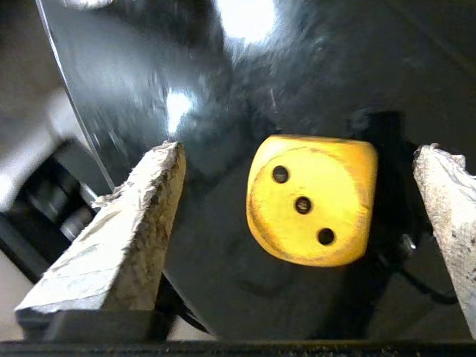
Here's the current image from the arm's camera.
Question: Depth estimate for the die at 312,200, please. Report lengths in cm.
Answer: ~12.1 cm.

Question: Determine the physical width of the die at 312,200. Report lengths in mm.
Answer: ~47 mm.

